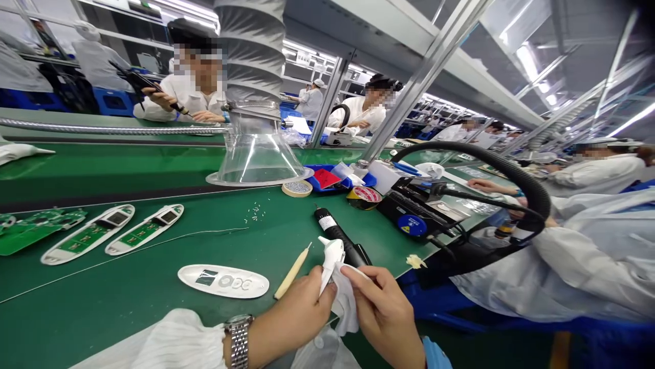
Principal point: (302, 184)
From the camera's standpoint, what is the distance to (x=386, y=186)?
521 millimetres

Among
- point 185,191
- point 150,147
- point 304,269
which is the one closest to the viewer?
point 304,269

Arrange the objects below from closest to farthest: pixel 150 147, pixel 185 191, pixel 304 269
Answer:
pixel 304 269 < pixel 185 191 < pixel 150 147

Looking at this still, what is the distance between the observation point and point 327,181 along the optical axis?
1.454ft

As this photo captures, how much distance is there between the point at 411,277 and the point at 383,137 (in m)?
0.96

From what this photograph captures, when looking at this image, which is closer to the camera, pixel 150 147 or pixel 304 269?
pixel 304 269

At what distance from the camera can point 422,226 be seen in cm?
35.1

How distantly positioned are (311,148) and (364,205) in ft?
1.81

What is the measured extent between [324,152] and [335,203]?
2.060 ft

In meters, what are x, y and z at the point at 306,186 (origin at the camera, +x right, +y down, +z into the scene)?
(0.013, 0.006, 0.464)

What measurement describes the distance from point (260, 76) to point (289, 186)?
1.047ft

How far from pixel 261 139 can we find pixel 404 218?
1.281 ft

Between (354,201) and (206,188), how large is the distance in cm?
39.7

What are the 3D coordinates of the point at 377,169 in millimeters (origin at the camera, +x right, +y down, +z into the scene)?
(252, -69, 538)

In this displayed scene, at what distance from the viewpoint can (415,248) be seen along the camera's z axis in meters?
0.36

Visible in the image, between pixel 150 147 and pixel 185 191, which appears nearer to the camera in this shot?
pixel 185 191

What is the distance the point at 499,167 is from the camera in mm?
345

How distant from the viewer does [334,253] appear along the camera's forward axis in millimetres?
239

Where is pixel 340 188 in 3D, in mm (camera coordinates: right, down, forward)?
(105, 14, 440)

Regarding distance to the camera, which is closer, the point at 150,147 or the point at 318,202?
the point at 318,202

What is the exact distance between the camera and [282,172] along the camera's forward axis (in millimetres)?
227

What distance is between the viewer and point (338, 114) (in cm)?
126.1

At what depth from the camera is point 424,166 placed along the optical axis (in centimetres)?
58.9
